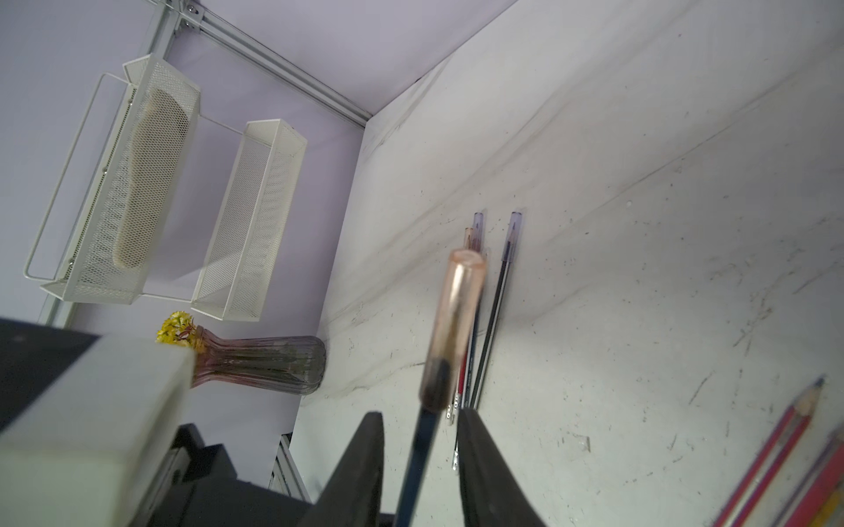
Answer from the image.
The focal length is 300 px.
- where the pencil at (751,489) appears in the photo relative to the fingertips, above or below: Below
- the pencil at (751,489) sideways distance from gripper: Right by 16 cm
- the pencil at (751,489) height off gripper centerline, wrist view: Down by 7 cm
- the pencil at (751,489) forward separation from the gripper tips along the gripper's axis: 2 cm
